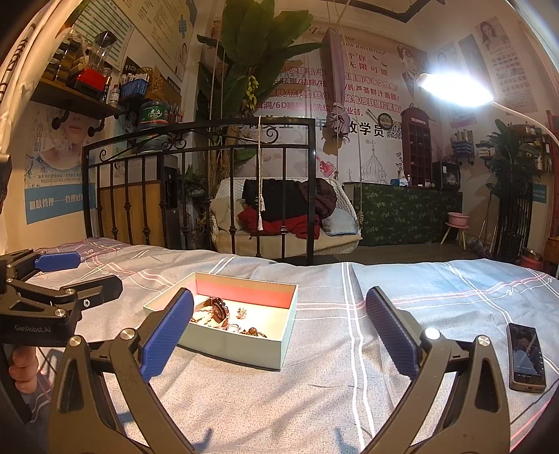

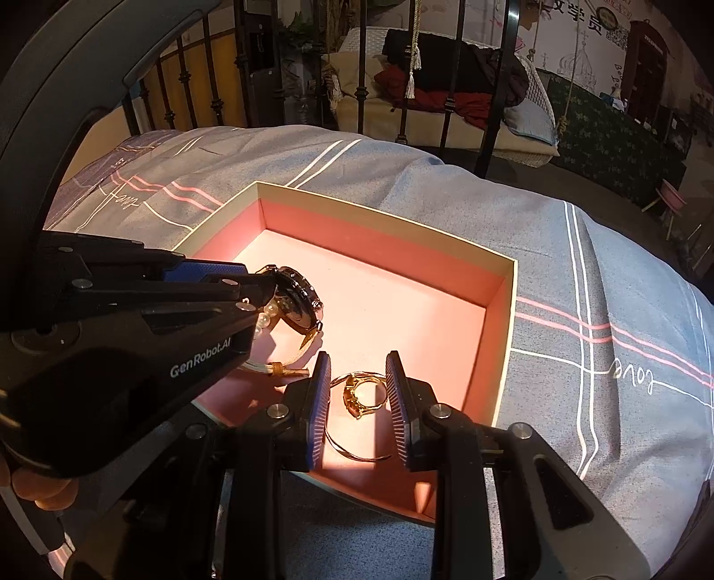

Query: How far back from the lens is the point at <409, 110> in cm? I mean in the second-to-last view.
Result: 239cm
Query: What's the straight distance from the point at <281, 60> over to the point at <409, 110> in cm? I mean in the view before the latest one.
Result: 198cm
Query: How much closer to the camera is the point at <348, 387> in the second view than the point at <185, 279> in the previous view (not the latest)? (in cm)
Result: 21cm
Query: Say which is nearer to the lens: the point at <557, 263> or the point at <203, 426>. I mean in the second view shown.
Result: the point at <203, 426>
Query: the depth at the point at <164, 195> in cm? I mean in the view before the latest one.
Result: 90cm
